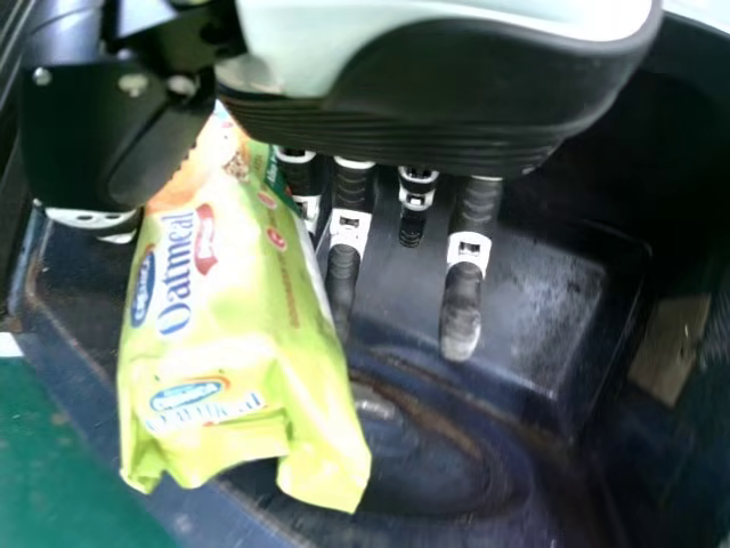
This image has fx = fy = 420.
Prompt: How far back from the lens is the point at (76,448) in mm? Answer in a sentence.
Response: The distance from the camera to the point at (76,448) is 143 mm.

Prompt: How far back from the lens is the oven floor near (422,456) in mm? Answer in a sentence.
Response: The camera is separated from the oven floor near (422,456) by 207 mm.

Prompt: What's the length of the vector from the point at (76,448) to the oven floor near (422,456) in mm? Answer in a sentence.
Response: Taking depth into account, the point at (76,448) and the oven floor near (422,456) are 173 mm apart.

